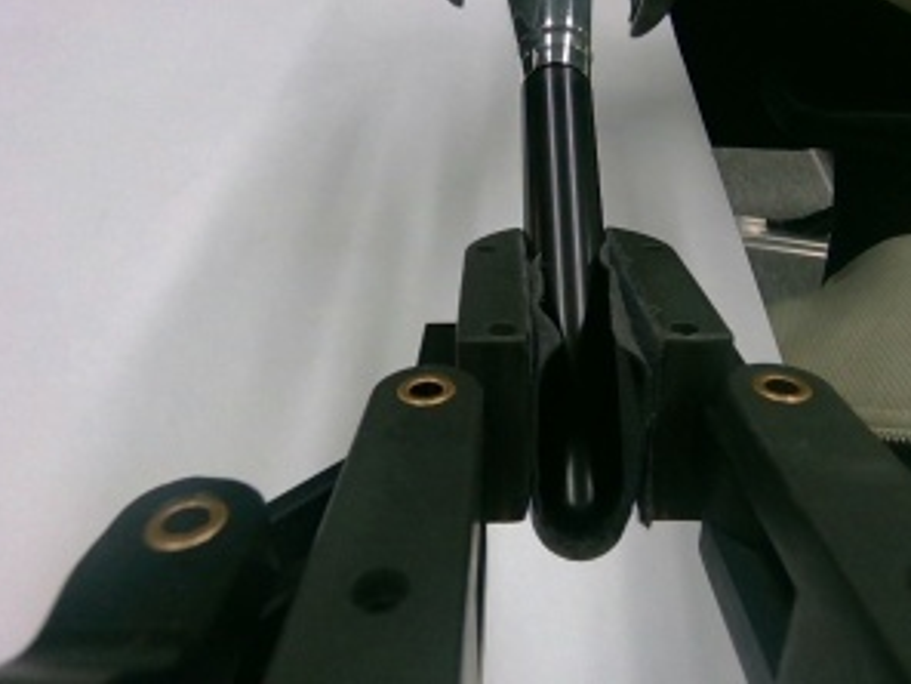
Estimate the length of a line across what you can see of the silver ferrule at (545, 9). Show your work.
True size ≈ 1.7 cm
Endpoints: (512, 9), (589, 9)
Apparent size = 589 − 512 = 77 px
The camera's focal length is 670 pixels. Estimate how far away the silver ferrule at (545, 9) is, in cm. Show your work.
Depth = focal length × true size / apparent size = 670 × 1.7 / 77 = 14.8 cm
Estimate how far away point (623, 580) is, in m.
0.167
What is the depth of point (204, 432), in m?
0.184
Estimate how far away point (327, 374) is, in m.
0.203
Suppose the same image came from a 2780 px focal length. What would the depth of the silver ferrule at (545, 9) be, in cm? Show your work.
Depth = focal length × true size / apparent size = 2780 × 1.7 / 77 = 61.4 cm
